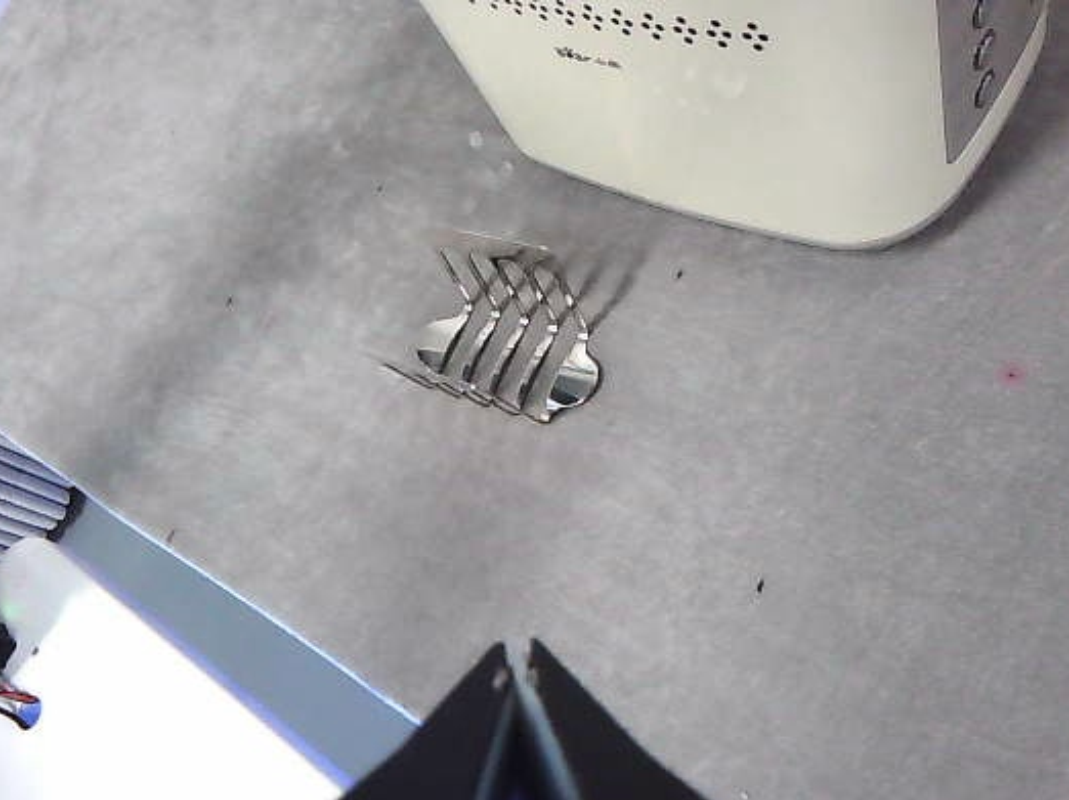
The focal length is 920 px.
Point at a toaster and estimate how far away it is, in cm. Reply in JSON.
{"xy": [809, 121], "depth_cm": 34.2}
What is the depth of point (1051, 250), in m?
0.391
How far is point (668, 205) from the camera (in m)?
0.461
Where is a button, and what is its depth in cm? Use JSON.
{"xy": [981, 60], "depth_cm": 34.3}
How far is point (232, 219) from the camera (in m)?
0.636
